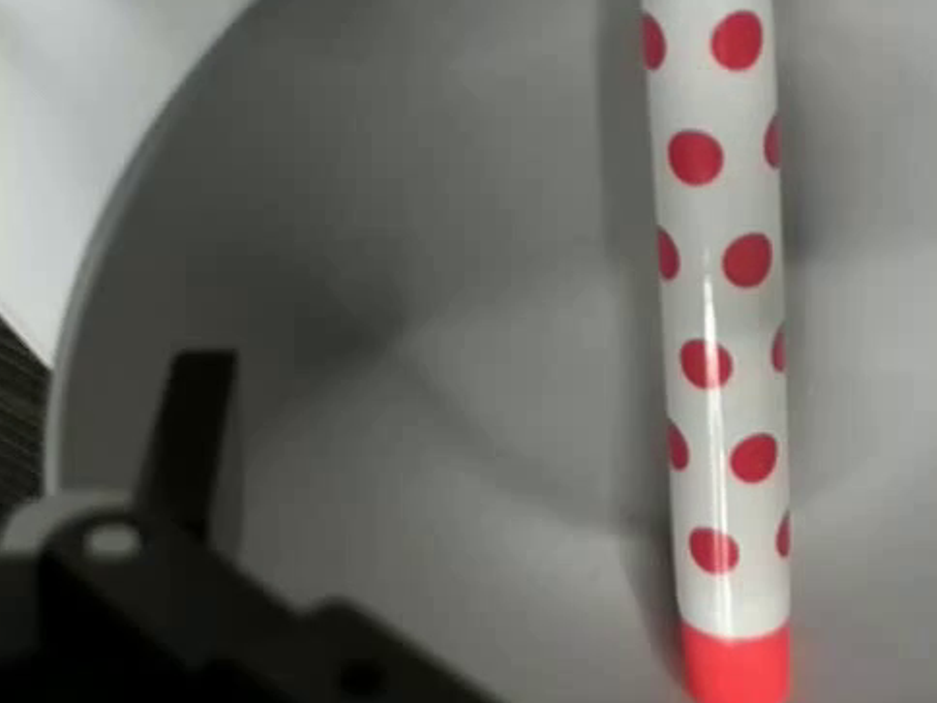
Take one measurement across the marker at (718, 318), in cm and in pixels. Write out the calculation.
Physical size ≈ 1.8 cm
Edges: (661, 322), (784, 314)
Size in pixels = √((784 - 661)² + (322 - 314)²) = 123 px
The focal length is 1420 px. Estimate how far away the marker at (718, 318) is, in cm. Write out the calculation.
Depth = focal length × physical size / size in pixels = 1420 × 1.8 / 123 = 20.8 cm
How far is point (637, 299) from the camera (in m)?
0.228
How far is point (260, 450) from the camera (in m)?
0.204
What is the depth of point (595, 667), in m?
0.232
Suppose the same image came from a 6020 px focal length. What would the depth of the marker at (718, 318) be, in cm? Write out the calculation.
Depth = focal length × physical size / size in pixels = 6020 × 1.8 / 123 = 88.1 cm
